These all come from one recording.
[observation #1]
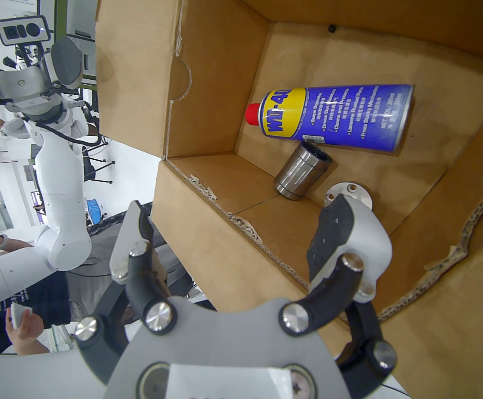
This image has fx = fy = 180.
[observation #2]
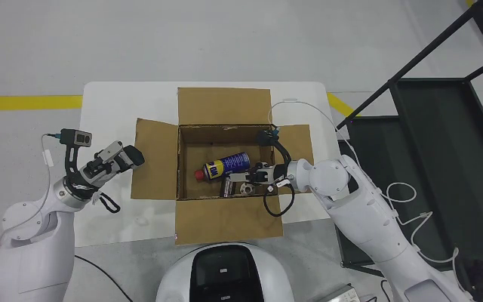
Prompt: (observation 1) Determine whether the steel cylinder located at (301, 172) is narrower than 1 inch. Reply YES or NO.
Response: NO.

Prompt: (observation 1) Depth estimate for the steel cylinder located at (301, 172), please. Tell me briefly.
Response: The camera is separated from the steel cylinder located at (301, 172) by 9.5 inches.

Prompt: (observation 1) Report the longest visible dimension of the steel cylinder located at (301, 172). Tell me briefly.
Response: Along its longest axis, the steel cylinder located at (301, 172) measures 3.3 inches.

